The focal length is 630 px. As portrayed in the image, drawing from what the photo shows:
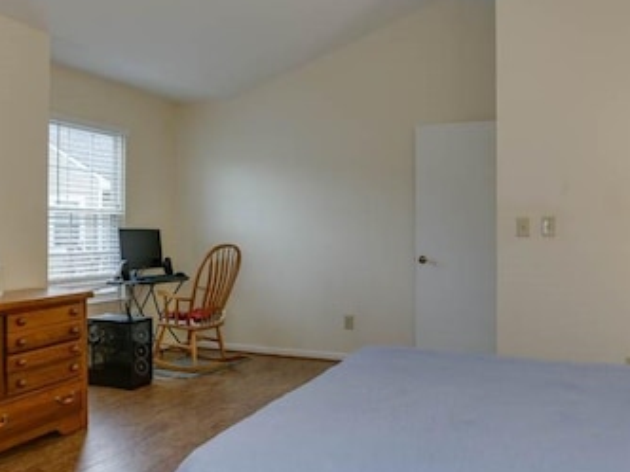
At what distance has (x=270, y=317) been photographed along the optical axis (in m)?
5.42

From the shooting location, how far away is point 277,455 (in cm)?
135

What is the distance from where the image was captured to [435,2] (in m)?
4.77

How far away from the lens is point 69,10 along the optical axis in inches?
140

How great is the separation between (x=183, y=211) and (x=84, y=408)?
2.61 m

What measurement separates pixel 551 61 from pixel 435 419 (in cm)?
259

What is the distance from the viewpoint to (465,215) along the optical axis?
184 inches

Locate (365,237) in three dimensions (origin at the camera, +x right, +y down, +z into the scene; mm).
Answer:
(410, 13, 5071)

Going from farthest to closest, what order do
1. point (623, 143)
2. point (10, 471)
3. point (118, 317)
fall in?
point (118, 317)
point (623, 143)
point (10, 471)

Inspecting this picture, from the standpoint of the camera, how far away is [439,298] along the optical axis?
15.7ft

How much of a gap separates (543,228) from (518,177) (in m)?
0.32

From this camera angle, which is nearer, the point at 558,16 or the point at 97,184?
the point at 558,16

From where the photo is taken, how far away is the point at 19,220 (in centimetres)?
367

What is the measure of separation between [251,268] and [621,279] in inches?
120

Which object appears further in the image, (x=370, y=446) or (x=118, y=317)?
(x=118, y=317)

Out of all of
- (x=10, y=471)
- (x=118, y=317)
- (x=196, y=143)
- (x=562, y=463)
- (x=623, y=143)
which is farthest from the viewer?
(x=196, y=143)

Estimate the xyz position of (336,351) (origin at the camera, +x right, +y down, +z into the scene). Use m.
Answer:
(0.18, 0.95, 5.19)

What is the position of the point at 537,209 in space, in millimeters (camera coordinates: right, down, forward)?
(1254, -150, 3495)

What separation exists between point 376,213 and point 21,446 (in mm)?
2955

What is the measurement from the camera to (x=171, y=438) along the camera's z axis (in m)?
3.27

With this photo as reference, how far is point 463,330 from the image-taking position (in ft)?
15.4

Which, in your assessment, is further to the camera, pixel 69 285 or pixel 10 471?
pixel 69 285

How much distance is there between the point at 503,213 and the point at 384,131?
1.70 metres
